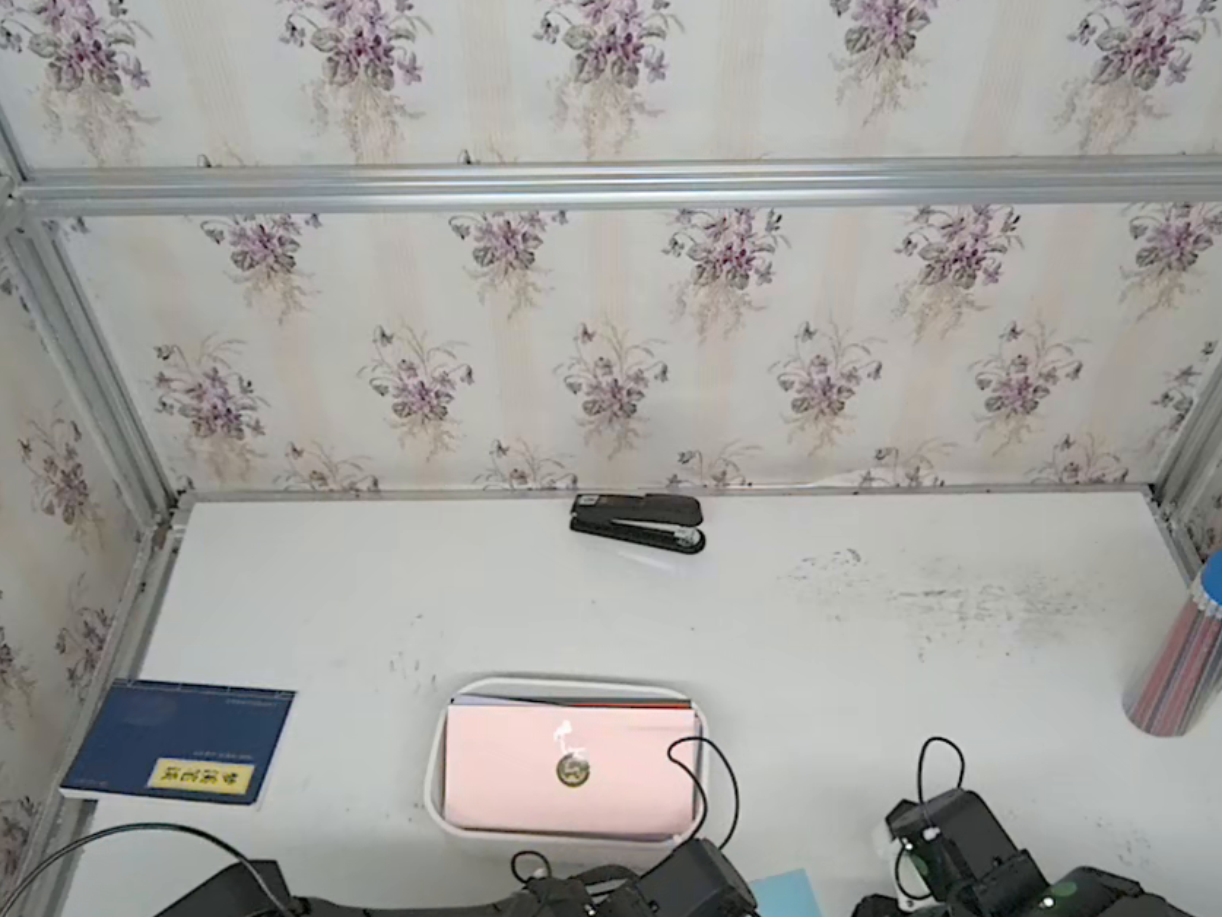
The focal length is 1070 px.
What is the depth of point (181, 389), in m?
1.152
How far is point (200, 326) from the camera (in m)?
1.101
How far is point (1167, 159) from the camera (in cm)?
96.9
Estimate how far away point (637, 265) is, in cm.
105.7
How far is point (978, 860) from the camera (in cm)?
69.8
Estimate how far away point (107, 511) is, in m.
1.176
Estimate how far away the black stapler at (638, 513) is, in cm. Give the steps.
Opposite edges: (572, 500), (703, 526)
Real span ≈ 15.0 cm
Span in the image = √((703 − 572)² + (526 − 500)²) = 134 px
Depth = focal length × real span / span in the image = 1070 × 15.0 / 134 = 119.8 cm
